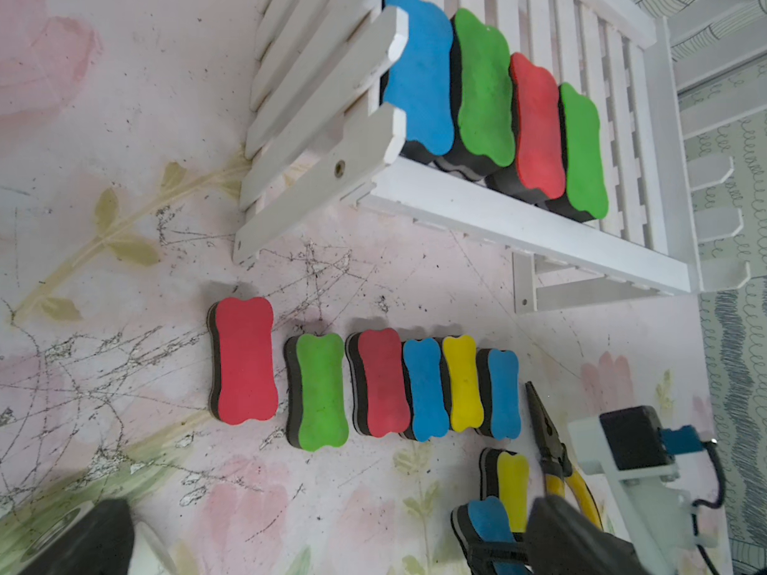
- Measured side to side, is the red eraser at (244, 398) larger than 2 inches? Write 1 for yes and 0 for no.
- 0
